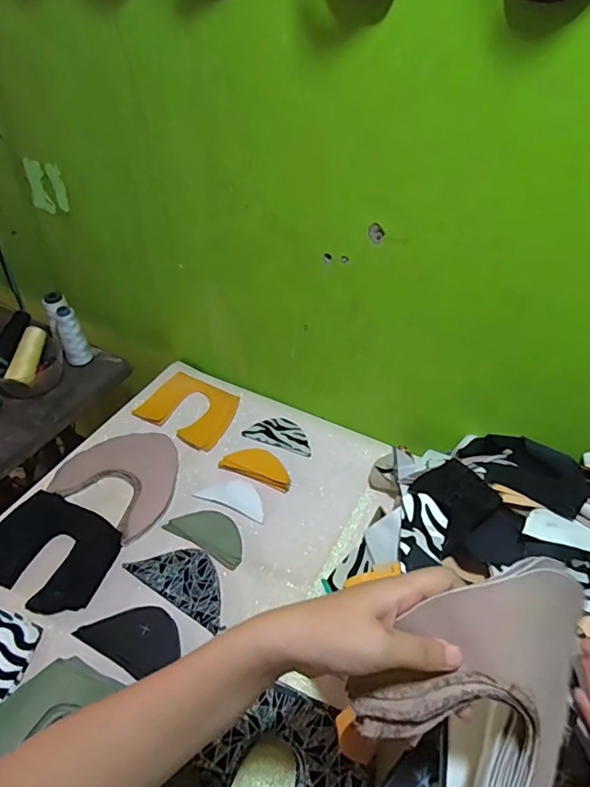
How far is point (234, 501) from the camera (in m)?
0.710
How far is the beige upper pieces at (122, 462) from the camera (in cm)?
73.2
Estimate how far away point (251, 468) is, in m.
0.741
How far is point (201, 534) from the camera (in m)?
0.671
